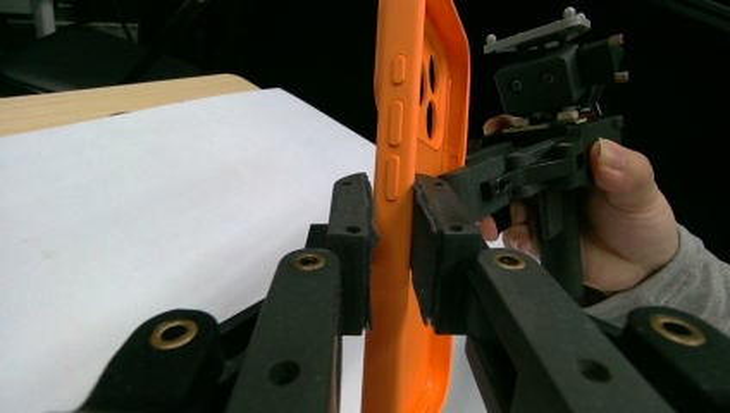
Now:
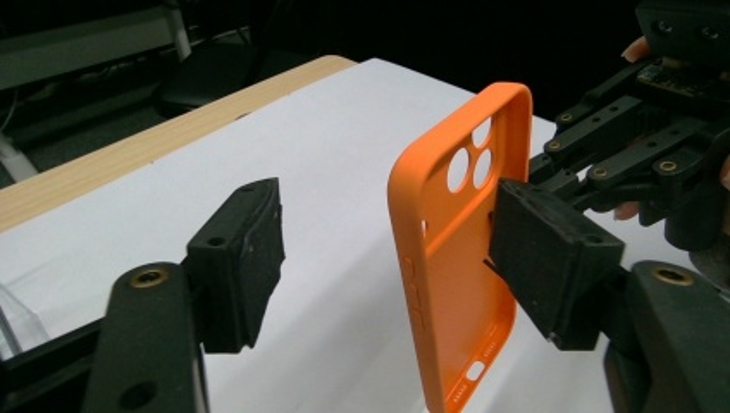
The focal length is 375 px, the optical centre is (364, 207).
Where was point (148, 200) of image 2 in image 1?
out of view
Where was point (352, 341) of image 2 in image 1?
hidden
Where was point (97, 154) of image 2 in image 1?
out of view
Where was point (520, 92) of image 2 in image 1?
moved
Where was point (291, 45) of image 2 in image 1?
[187, 56]
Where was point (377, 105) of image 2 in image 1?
[277, 134]
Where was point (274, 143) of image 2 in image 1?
[155, 150]
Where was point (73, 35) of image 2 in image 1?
out of view
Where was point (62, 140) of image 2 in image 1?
out of view
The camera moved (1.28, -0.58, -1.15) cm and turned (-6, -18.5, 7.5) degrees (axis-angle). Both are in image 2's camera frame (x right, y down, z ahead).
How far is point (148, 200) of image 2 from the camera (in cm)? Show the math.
In image 1: out of view, so can't triangulate
Estimated depth ≈ 36.2 cm
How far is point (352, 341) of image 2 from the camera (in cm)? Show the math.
In image 1: hidden, so can't triangulate
Estimated depth ≈ 26.9 cm
